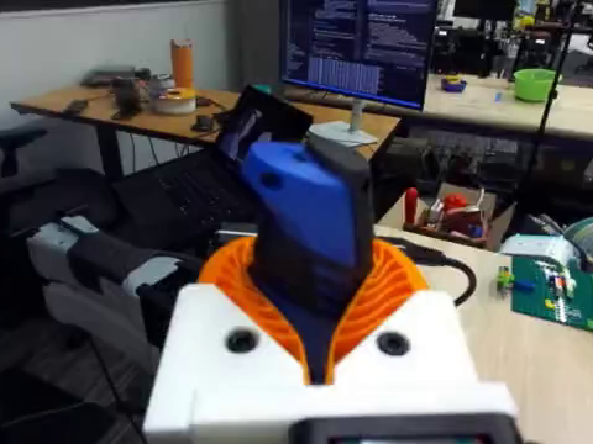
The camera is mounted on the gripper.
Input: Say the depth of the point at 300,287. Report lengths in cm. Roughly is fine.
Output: Roughly 17 cm.
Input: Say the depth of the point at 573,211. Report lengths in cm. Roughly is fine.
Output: Roughly 201 cm.
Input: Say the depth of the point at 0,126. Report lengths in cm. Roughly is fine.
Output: Roughly 210 cm.
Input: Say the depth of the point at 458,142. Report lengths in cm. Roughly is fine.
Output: Roughly 309 cm.
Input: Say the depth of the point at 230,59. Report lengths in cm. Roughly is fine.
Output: Roughly 359 cm.
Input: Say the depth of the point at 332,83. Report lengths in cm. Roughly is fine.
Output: Roughly 163 cm.
